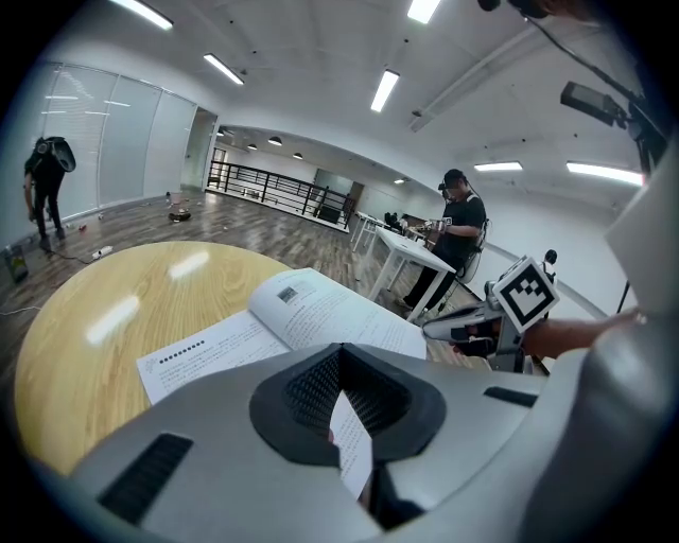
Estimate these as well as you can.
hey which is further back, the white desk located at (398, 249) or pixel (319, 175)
pixel (319, 175)
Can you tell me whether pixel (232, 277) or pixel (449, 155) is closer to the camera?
pixel (232, 277)
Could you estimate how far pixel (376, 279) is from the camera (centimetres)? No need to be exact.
239
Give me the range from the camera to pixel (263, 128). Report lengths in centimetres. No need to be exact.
326
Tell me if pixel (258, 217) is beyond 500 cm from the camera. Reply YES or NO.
NO
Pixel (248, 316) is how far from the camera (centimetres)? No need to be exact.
22
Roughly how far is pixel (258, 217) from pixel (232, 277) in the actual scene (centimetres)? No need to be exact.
330
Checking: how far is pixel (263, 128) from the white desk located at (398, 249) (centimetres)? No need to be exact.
489
